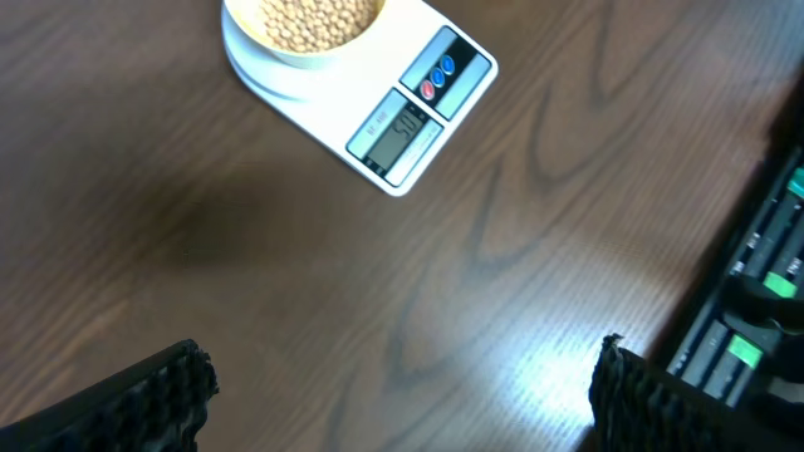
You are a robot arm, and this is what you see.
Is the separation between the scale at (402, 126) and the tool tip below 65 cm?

yes

